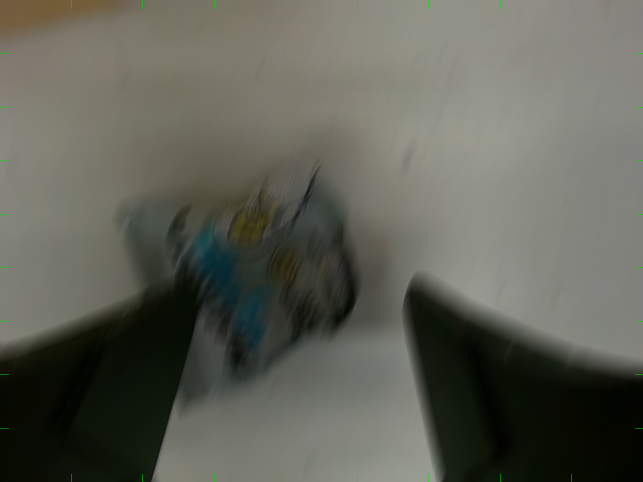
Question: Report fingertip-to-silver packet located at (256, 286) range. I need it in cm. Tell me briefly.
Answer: About 1.9 cm straight-line.

